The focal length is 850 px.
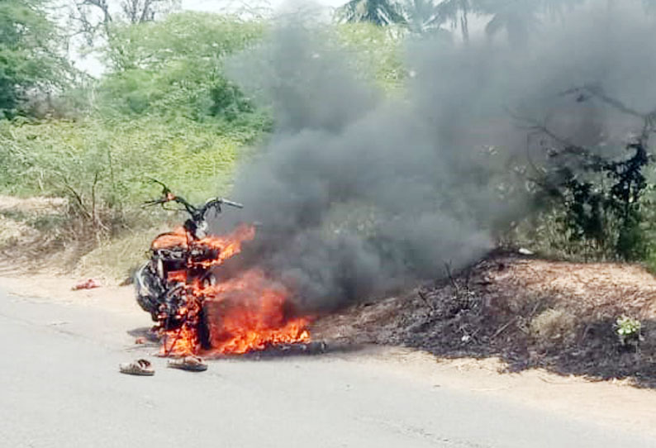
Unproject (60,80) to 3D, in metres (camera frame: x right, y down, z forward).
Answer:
(-7.46, -4.00, 23.78)

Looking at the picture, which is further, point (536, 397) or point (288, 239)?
point (288, 239)

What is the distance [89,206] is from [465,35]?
835cm

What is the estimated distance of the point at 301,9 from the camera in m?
11.9

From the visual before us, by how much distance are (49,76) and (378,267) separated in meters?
17.1

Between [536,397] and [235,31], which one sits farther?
[235,31]

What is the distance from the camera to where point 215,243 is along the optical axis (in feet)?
26.9

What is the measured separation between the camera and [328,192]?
996 cm

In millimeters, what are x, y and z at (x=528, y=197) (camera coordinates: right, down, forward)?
(2295, -298, 9766)

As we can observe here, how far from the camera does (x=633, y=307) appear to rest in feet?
23.8

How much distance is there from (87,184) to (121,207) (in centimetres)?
77

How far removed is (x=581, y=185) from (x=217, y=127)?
10768mm

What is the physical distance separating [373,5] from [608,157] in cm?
2189

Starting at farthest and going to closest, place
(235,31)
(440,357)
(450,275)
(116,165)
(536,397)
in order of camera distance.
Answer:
(235,31), (116,165), (450,275), (440,357), (536,397)

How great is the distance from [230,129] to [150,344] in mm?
11066

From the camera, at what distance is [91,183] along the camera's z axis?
15539 mm

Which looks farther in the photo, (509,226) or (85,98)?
(85,98)

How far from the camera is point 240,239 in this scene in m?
8.80

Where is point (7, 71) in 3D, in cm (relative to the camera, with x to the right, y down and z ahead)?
(-863, -410, 2292)

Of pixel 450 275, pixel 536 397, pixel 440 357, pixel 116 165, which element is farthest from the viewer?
pixel 116 165

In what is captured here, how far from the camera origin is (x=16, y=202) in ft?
63.1

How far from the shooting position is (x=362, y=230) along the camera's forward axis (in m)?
9.53

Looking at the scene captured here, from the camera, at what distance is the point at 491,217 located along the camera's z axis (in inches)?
384
